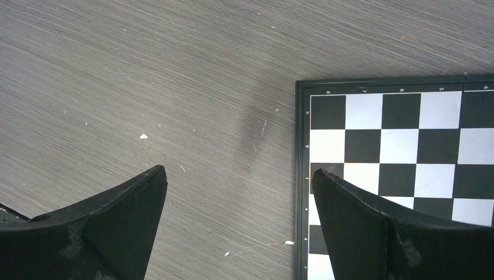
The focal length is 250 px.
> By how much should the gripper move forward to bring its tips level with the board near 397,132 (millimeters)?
about 89mm
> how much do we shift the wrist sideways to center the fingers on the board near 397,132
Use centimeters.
15.9cm to the right
